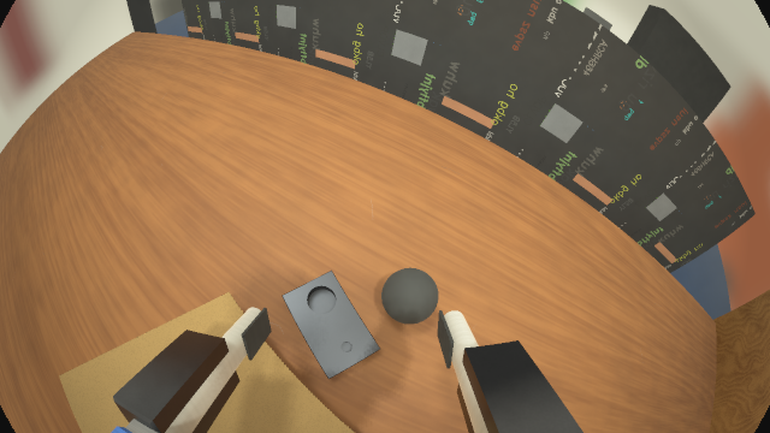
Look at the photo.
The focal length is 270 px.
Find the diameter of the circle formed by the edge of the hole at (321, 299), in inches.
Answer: 0.8 inches
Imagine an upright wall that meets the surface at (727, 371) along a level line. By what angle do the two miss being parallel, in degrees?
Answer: 0 degrees
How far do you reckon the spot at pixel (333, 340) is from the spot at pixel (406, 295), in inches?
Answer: 2.3 inches
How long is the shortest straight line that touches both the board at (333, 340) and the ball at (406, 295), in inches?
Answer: 0.7 inches
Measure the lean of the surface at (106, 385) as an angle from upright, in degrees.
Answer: 62 degrees
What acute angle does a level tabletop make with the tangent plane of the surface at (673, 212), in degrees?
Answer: 90 degrees
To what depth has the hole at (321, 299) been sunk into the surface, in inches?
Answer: 0.4 inches
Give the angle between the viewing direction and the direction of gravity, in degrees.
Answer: 33 degrees
